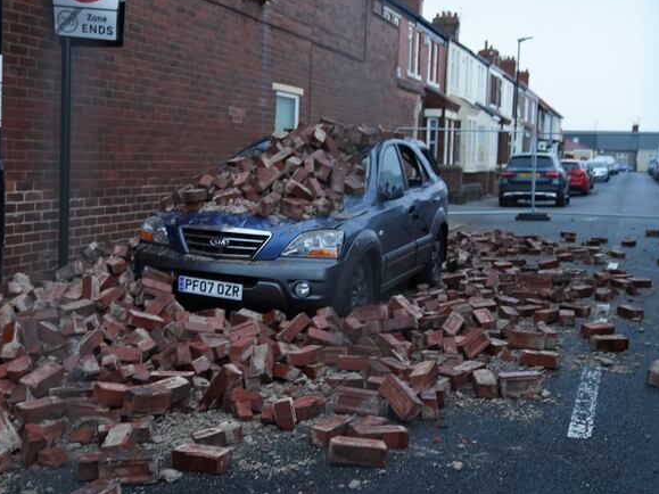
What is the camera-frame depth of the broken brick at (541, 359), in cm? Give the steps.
Opposite edges: (518, 356), (560, 361)
Actual size across the line of sight ≈ 29.2 cm
Size in the image = √((560 − 518)² + (361 − 356)²) = 42 px
Focal length ≈ 770 px
Depth = focal length × actual size / size in the image = 770 × 29.2 / 42 = 535.3 cm
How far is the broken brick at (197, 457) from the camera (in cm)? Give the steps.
Opposite edges: (171, 455), (230, 462)
Actual size across the line of sight ≈ 28.3 cm
Size in the image = √((230 − 171)² + (462 − 455)²) = 59 px
Depth = focal length × actual size / size in the image = 770 × 28.3 / 59 = 369.3 cm
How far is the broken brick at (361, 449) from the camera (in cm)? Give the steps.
Opposite edges: (327, 449), (388, 454)
Actual size across the line of sight ≈ 29.7 cm
Size in the image = √((388 − 327)² + (454 − 449)²) = 61 px
Depth = focal length × actual size / size in the image = 770 × 29.7 / 61 = 374.9 cm
